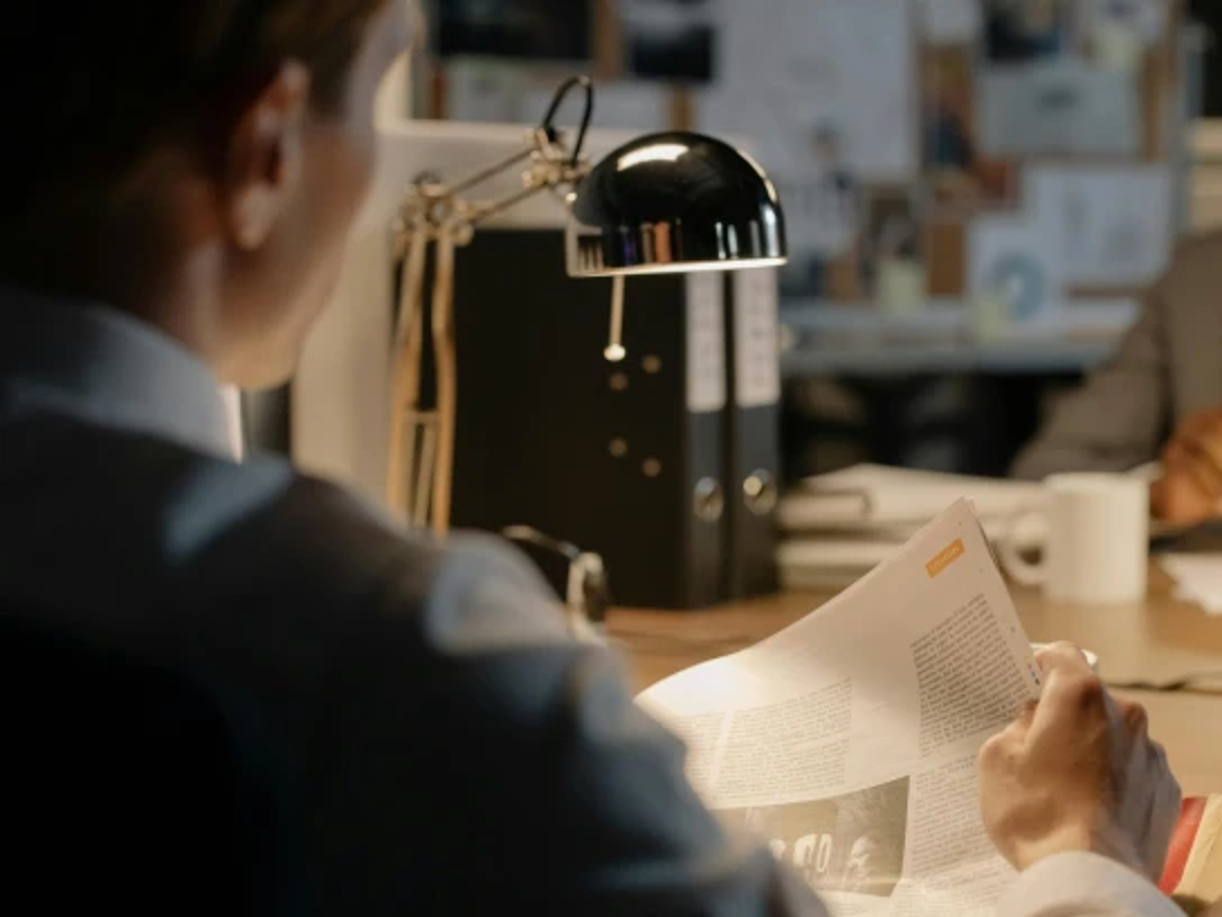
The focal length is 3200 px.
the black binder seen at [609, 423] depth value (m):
2.68
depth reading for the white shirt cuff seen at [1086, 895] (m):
1.51
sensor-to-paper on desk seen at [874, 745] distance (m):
1.82
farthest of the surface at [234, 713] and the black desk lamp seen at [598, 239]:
black desk lamp seen at [598, 239]
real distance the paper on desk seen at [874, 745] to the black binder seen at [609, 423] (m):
0.92
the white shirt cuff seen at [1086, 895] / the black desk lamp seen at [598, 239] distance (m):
0.84
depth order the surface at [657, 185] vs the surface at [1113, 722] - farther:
surface at [657, 185]
